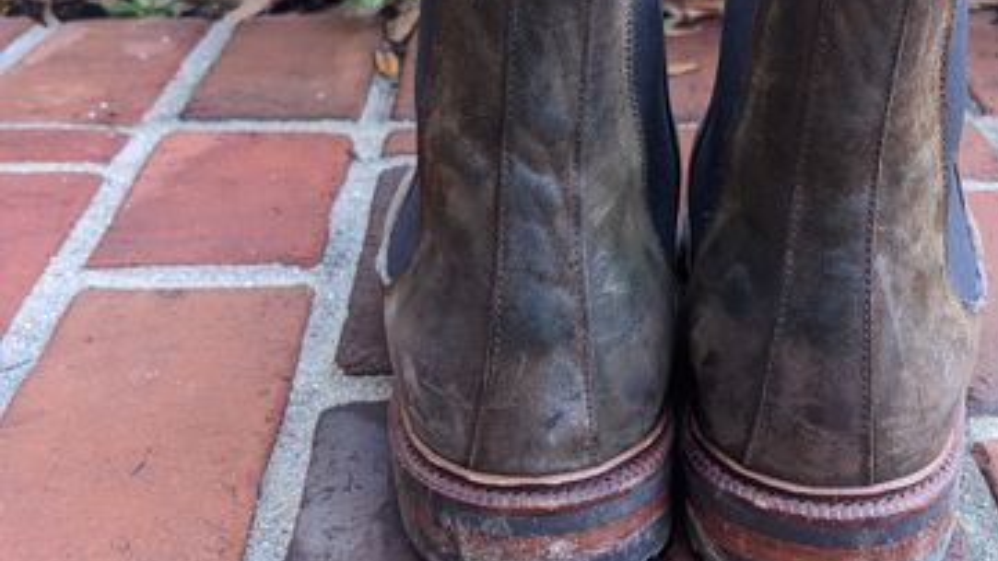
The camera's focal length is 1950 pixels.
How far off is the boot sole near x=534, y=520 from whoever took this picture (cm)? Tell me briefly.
The z-distance from the camera to the boot sole near x=534, y=520 is 49.7 cm.

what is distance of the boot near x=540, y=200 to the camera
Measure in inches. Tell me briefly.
Along the camera's viewing axis, the boot near x=540, y=200 is 19.1 in out.

